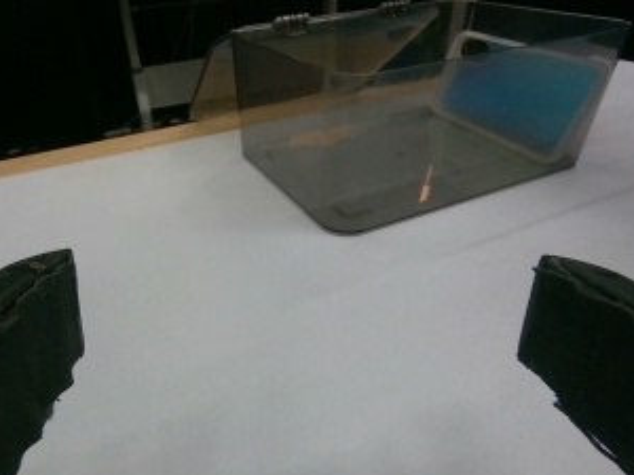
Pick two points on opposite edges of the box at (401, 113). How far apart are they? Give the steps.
Actual size ≈ 26.1 cm
Opposite edges: (241, 135), (605, 86)
Size in the image = sqrt((605 - 241)^2 + (135 - 86)^2) = 367 px
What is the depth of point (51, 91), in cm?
158.4
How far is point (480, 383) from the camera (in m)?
0.194
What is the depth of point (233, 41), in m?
0.340
